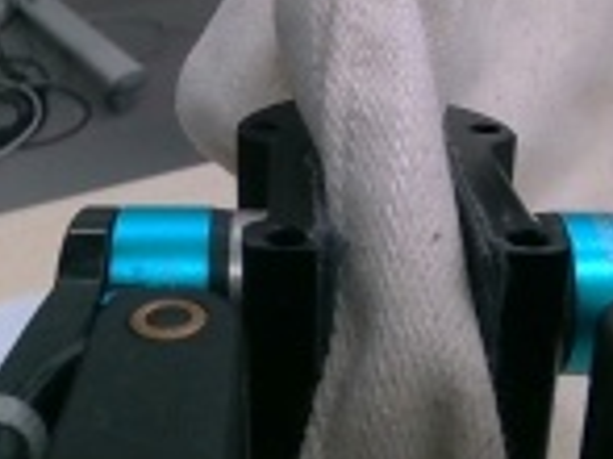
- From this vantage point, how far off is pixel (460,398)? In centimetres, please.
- 8.5 cm
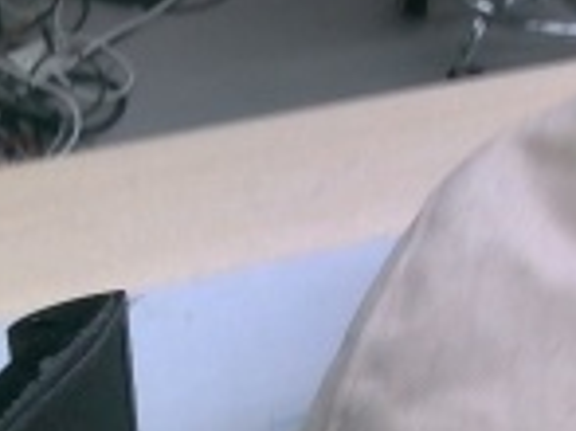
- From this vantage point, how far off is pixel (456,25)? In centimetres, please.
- 140.8 cm
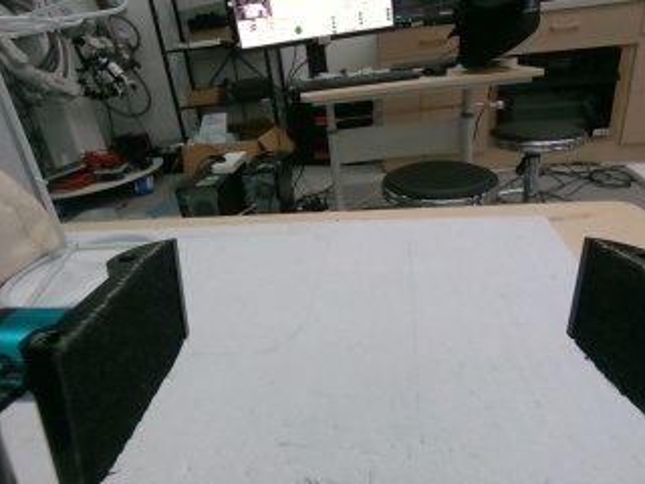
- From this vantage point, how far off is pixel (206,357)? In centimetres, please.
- 27.6 cm
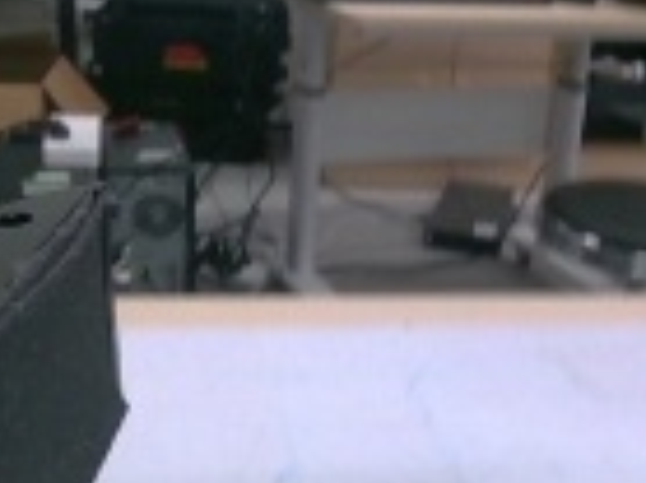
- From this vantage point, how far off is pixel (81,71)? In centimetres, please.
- 280.0 cm
